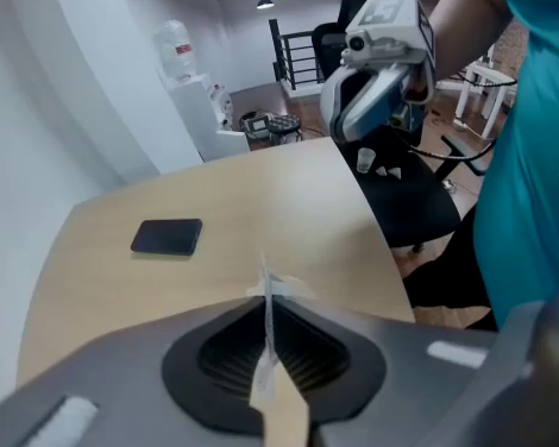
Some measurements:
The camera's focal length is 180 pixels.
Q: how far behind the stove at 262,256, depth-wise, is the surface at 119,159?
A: not in the image
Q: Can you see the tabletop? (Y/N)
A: Y
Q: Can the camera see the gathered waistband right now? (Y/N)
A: N
